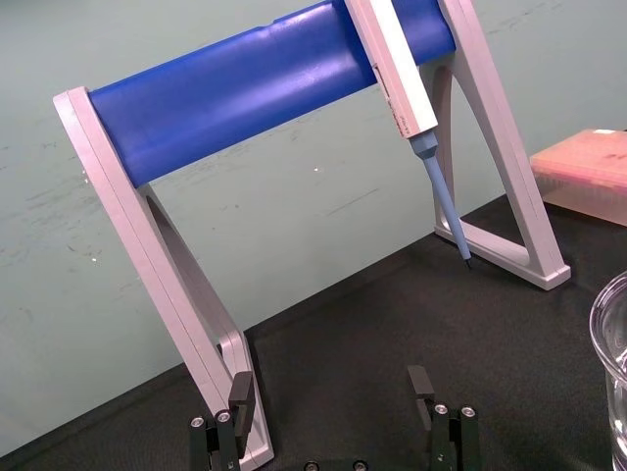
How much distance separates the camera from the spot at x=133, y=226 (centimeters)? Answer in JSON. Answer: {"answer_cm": 25.5}
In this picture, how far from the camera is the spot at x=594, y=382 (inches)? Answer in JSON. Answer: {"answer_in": 9.3}
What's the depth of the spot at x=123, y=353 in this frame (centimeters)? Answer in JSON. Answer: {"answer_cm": 71.4}
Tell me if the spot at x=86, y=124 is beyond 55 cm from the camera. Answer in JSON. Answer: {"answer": false}
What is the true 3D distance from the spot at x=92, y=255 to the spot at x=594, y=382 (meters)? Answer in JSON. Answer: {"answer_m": 0.665}
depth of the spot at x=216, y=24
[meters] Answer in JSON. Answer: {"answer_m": 0.560}
